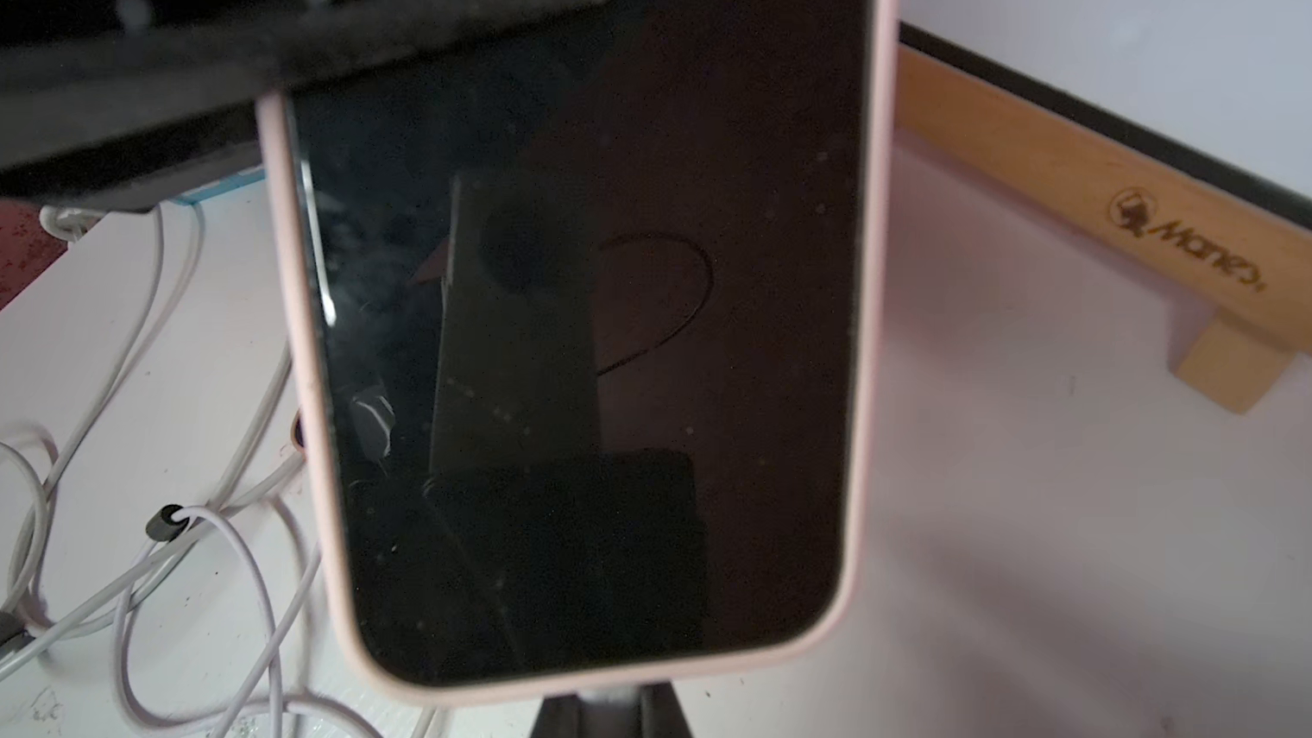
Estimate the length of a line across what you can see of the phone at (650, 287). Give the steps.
Real span ≈ 7.5 cm
Edge pixels: (284, 287), (881, 287)
Span in the image = 881 − 284 = 597 px
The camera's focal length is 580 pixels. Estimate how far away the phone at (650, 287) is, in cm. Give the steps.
Depth = focal length × real span ÷ span in the image = 580 × 7.5 ÷ 597 = 7.3 cm
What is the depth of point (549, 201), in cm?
7.2
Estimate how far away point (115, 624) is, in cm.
25.3
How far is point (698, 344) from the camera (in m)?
0.077
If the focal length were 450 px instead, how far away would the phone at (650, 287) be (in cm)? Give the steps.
Depth = focal length × real span ÷ span in the image = 450 × 7.5 ÷ 597 = 5.7 cm
